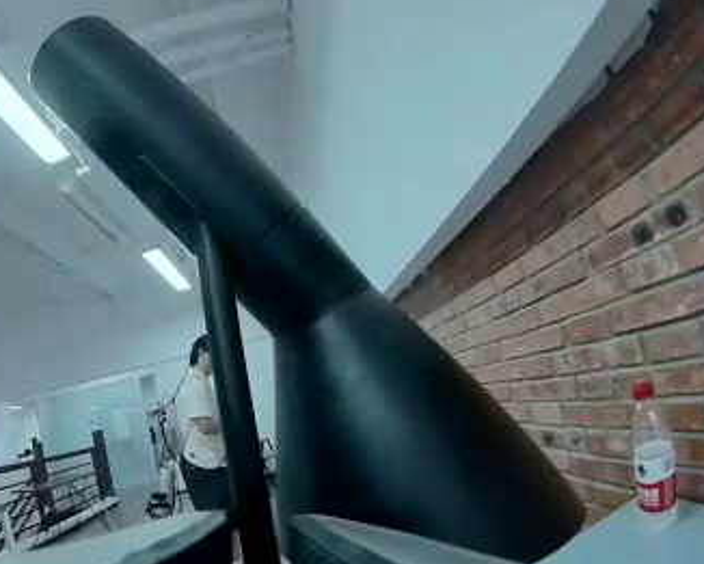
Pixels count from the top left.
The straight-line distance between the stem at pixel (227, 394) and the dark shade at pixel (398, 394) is 0.060 meters.
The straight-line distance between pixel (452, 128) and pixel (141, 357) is 5.043 meters.
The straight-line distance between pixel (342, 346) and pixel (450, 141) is 0.746 meters.
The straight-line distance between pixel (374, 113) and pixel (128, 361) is 4.922 meters.
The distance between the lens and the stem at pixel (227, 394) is 0.098 meters.
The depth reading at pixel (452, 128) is 0.724 meters.
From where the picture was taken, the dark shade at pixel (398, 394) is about 0.113 meters away.
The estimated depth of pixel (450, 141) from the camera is 0.746 meters.
